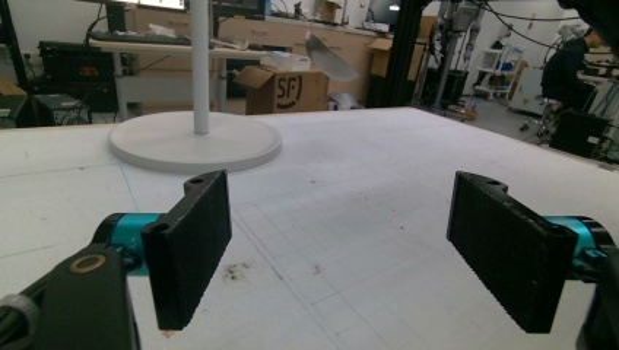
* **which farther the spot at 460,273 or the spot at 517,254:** The spot at 460,273.
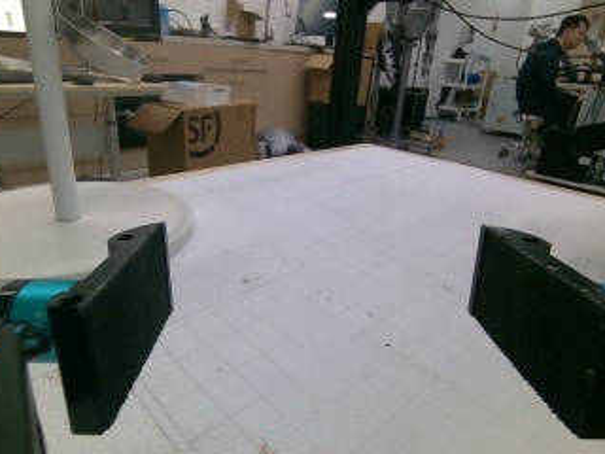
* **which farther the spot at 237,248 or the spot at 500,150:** The spot at 500,150.
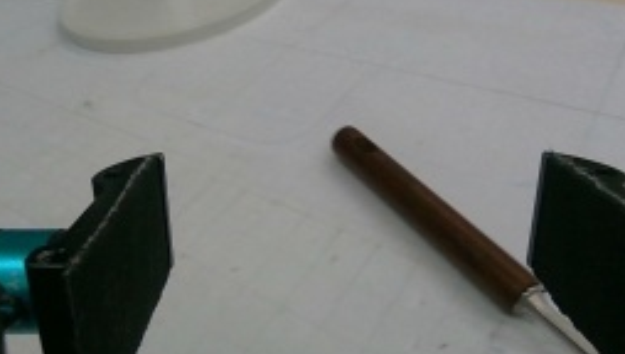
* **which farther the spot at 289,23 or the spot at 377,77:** The spot at 289,23.
